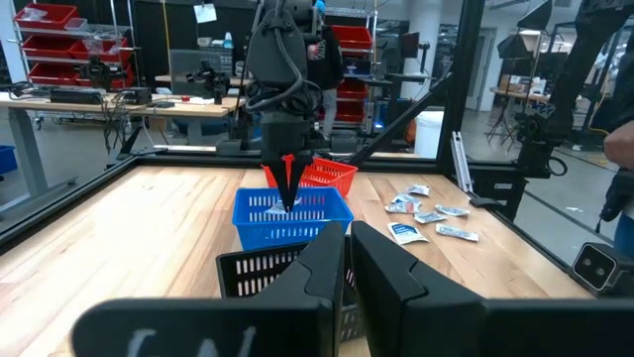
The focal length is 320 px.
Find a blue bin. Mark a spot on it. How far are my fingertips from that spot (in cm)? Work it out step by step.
Where the fingertips would meet: at (349, 237), depth ≈ 11.0 cm
Blue bin: at (7, 158), depth ≈ 215.6 cm
Forward = object depth − fingertip depth = 215.6 − 11.0 = 204.6 cm
Right of the fingertips ≈ -213.1 cm
Down from the fingertips ≈ -17.7 cm
Total distance = √(forward² + right² + down²) = √(204.6² + (-213.1)² + (-17.7)²) = 295.9 cm
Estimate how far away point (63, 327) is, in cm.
30.4
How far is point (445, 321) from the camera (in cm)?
4.4
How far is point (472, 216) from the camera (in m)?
0.575
